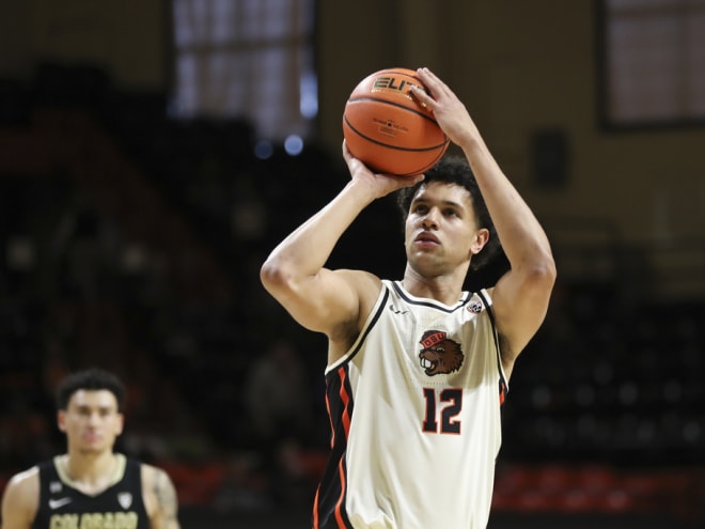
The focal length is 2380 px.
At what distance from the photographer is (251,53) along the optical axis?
29.1 meters

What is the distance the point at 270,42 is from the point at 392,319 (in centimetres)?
2278

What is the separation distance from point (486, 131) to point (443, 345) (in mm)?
20380

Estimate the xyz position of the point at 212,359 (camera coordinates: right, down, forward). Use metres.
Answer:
(-1.33, 0.90, 22.47)

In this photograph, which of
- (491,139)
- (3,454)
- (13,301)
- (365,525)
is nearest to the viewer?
(365,525)

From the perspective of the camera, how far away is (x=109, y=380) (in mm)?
10203

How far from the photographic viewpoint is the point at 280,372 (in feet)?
67.3

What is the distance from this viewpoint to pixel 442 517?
6.07 meters

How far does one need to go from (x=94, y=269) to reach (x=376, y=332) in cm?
1744

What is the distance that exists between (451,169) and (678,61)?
63.8 ft

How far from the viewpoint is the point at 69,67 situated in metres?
26.6

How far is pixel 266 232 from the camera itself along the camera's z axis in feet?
80.2

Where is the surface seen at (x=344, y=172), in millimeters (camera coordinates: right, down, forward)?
(-91, -1045, 27031)

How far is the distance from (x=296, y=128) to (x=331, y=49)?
1.07 meters

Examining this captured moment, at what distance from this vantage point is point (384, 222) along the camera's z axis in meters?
25.0

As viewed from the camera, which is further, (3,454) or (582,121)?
(582,121)

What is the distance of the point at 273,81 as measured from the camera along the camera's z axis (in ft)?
95.0

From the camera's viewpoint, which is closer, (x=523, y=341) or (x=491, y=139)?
(x=523, y=341)

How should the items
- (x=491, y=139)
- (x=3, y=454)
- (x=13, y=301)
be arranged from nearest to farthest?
(x=3, y=454) → (x=13, y=301) → (x=491, y=139)

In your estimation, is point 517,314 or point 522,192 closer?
point 517,314

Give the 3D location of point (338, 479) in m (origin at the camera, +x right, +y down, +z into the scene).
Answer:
(-0.04, 0.56, 6.24)

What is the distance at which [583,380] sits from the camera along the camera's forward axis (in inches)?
822

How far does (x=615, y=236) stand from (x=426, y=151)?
1964cm
